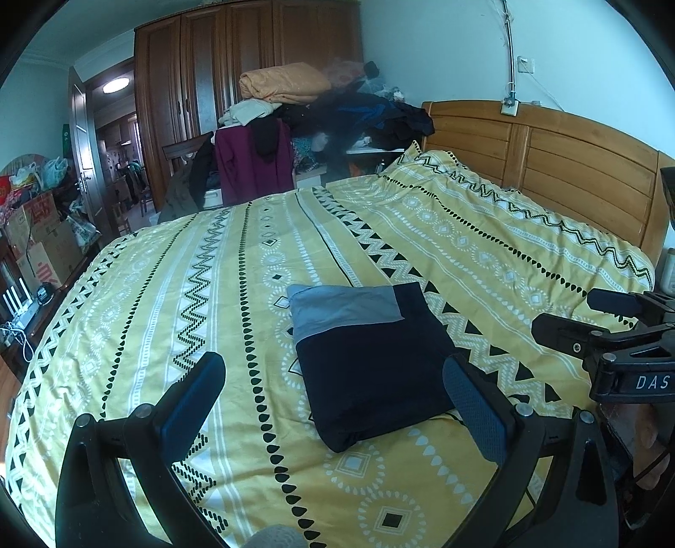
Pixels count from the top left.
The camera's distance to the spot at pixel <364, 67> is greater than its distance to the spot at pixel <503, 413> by 1.47 m.
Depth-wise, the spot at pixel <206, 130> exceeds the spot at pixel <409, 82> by 0.28 m.
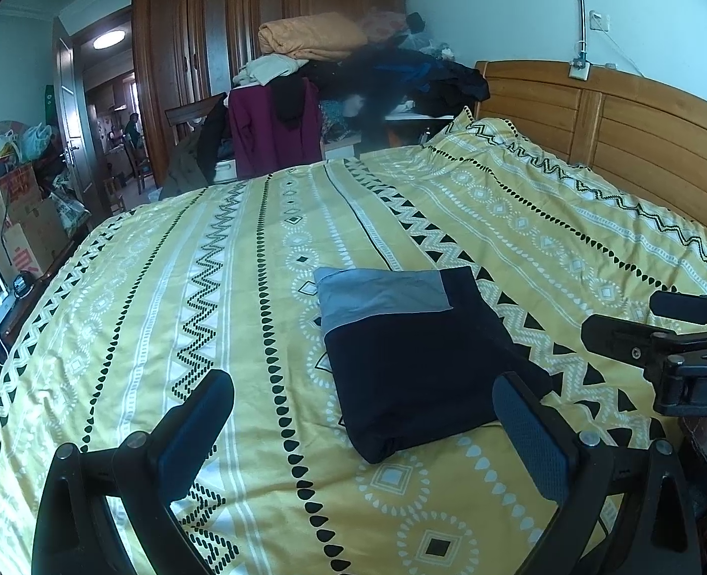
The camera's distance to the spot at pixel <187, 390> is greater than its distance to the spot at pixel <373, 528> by 0.16 m.
